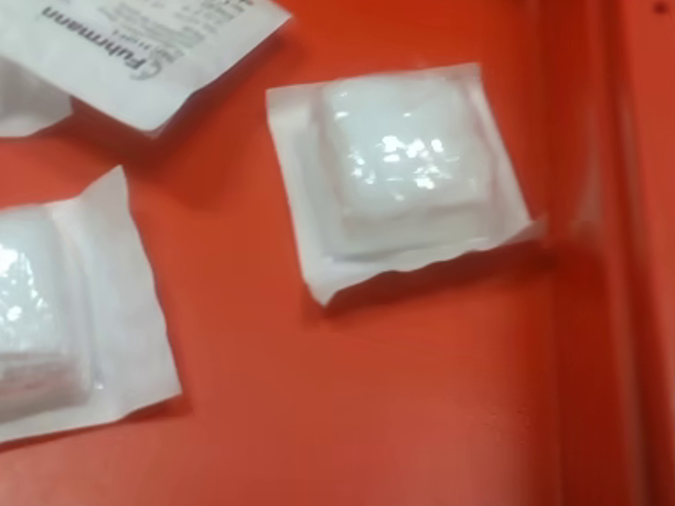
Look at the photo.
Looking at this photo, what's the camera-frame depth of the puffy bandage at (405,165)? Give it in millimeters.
Approximately 303 millimeters.
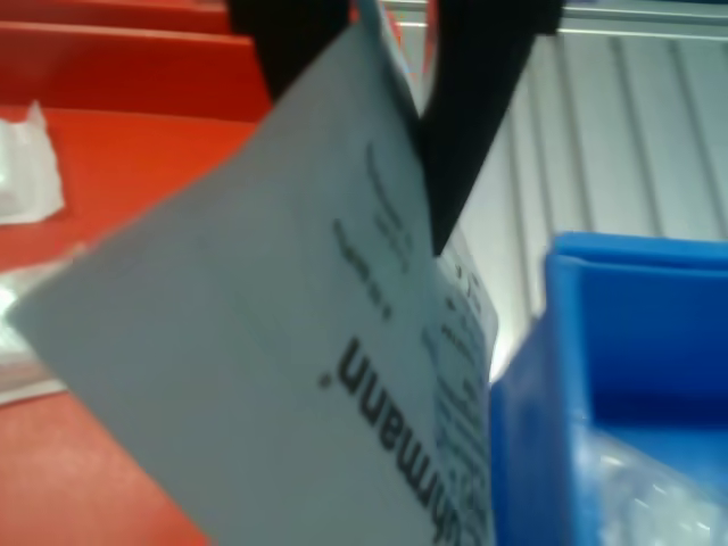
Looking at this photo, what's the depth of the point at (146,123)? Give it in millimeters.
Approximately 413 millimeters.
